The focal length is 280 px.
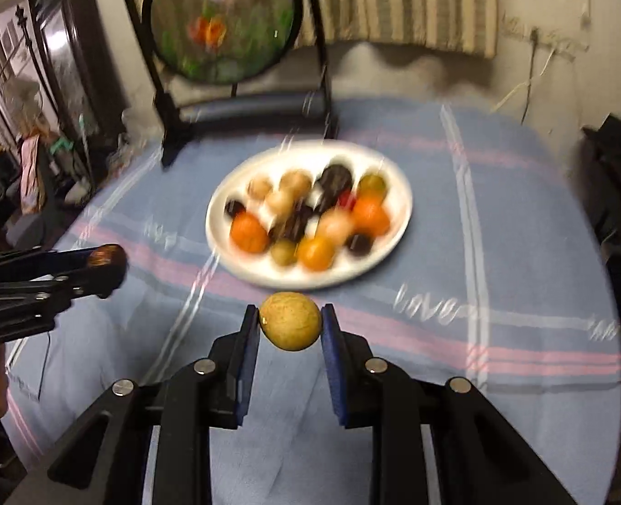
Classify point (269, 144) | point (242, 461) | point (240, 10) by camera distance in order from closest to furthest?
1. point (242, 461)
2. point (240, 10)
3. point (269, 144)

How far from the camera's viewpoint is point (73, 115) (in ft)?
3.694

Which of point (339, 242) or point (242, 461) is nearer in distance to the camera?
point (242, 461)

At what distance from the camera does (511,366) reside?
19.9cm

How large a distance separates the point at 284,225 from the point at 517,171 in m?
0.380

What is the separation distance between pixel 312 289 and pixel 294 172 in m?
0.166

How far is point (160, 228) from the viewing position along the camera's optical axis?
38.3 cm

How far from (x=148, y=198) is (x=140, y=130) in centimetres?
84.3

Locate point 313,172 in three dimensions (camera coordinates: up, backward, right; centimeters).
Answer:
(11.9, -40.8, 0.5)

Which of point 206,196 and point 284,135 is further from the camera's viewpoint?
point 284,135

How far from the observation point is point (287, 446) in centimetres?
19.5

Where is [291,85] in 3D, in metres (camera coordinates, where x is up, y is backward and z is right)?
(0.697, -1.022, -0.071)

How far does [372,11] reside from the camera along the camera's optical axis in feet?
2.127

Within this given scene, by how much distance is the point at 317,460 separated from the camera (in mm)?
185

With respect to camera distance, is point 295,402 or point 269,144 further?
point 269,144

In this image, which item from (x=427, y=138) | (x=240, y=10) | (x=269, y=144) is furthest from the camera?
(x=269, y=144)

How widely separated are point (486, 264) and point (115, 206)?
1.968 feet

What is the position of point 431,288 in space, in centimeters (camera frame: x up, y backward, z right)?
(-3.8, -27.3, 12.7)

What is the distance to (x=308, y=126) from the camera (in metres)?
0.472

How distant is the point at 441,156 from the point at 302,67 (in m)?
0.847

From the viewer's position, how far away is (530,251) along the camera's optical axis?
0.876 ft

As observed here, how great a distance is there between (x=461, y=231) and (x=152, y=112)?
1.232 meters

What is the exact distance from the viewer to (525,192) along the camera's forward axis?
0.323 metres
